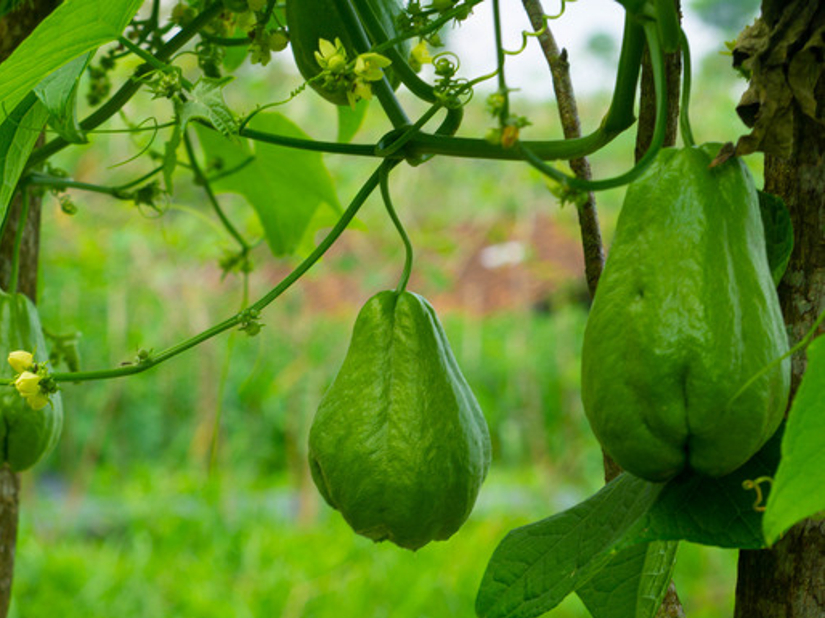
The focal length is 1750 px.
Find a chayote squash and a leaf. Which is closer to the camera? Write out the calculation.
Chayote squash: at (684, 325), depth ≈ 78.4 cm
Leaf: at (559, 552), depth ≈ 89.3 cm
Comparison: 78.4 < 89.3
Closer to the camera: chayote squash
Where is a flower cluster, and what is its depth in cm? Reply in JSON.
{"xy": [349, 71], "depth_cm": 91.0}
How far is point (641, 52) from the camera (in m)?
0.848
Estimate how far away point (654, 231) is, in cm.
80.8
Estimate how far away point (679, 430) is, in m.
0.784
